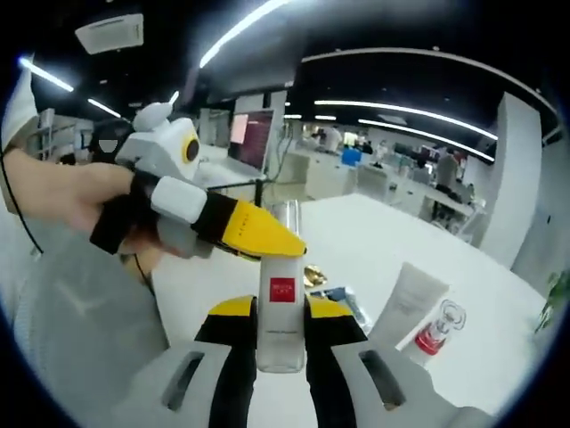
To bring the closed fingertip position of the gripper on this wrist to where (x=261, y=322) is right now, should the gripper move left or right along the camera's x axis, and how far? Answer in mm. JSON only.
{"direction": "left", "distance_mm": 23}

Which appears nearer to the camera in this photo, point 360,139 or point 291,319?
point 291,319

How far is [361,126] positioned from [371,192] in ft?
13.105

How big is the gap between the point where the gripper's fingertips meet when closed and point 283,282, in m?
0.028

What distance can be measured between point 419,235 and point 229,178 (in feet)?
2.670

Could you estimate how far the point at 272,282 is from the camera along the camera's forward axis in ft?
0.350

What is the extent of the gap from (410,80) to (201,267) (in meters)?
4.142

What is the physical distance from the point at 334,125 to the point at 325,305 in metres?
5.800

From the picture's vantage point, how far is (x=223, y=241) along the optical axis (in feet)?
0.330

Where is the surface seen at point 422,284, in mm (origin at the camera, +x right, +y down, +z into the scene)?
(141, 70, 141)

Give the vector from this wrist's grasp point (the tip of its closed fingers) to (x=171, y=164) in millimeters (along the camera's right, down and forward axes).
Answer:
(-108, -99, 13)

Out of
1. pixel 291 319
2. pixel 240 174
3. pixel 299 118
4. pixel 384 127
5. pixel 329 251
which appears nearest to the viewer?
pixel 291 319

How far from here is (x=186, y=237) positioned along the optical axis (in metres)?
0.111

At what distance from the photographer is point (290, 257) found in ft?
0.369

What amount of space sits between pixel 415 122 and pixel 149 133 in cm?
573.5

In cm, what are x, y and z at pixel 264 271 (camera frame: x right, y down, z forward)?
(-1.0, 3.4, 11.0)

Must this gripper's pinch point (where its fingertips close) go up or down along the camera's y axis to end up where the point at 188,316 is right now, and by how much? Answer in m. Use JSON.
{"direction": "down", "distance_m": 0.120}

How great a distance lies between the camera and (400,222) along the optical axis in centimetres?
78.5

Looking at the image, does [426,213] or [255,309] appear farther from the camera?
[426,213]

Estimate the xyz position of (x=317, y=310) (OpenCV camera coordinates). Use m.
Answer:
(0.018, 0.050, 0.088)

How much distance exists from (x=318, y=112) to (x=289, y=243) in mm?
5881

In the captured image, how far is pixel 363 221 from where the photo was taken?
0.741 meters

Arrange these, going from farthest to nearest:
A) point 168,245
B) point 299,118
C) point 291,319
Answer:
point 299,118 > point 168,245 > point 291,319

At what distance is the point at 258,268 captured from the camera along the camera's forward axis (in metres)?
0.416

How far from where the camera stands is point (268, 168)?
0.656 metres

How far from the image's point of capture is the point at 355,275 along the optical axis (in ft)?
1.373

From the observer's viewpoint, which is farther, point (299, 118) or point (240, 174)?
point (299, 118)
